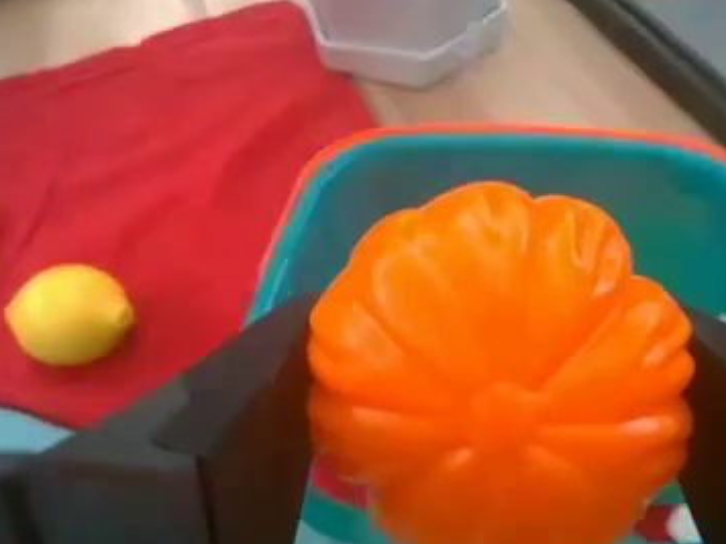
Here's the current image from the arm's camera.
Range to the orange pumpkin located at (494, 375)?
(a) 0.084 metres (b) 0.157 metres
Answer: (a)
